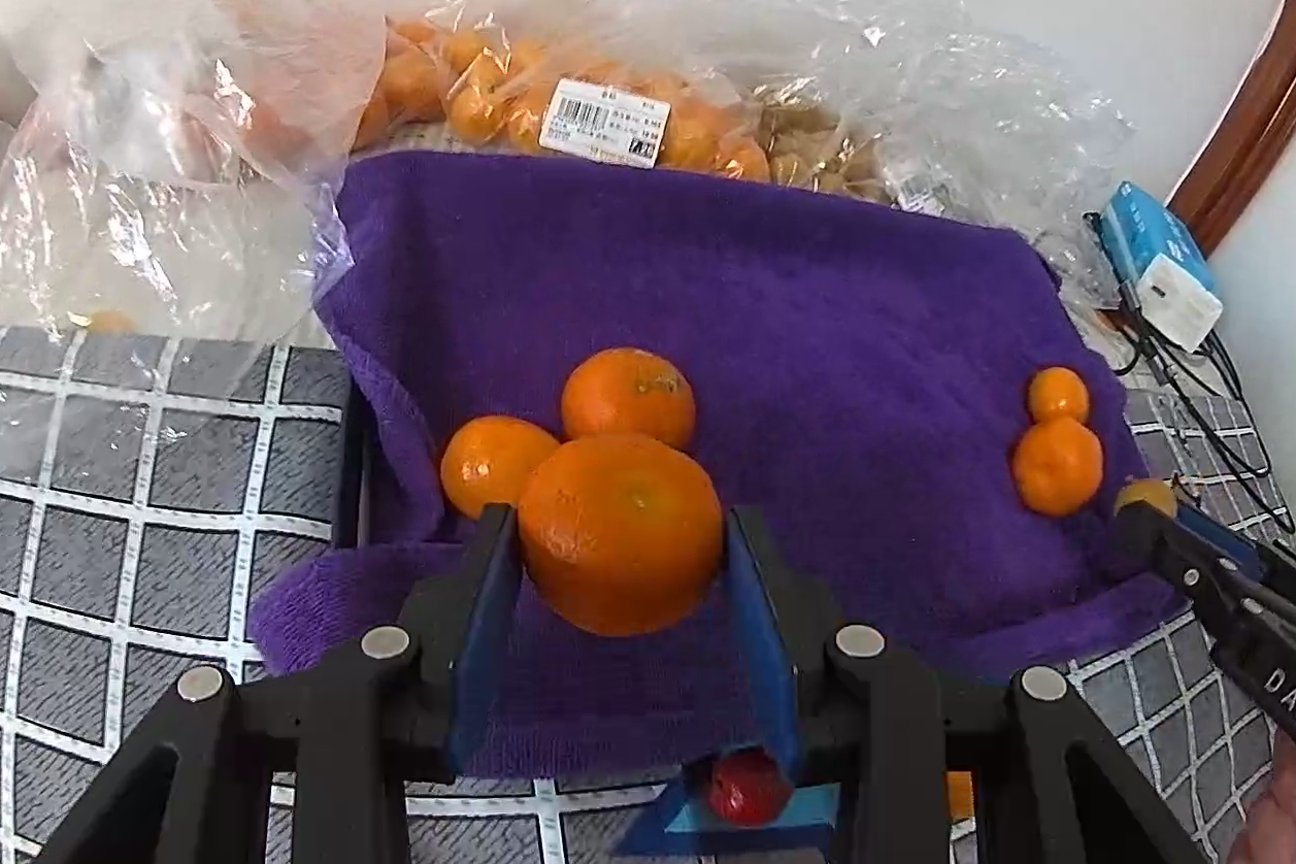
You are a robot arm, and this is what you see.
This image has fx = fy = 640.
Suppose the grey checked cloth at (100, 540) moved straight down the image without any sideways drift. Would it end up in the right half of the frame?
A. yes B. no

B.

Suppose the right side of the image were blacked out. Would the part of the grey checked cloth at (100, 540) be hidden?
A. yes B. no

B.

